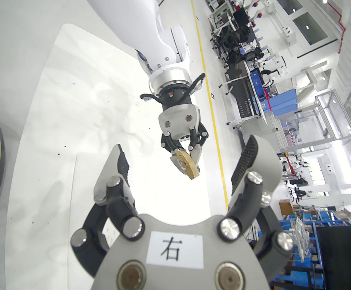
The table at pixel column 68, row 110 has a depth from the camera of 31 centimeters.
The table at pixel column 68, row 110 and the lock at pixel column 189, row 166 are 33 centimeters apart.
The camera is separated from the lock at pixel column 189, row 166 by 20 centimeters.
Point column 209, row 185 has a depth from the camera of 194 centimeters.
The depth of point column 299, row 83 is 489 centimeters.
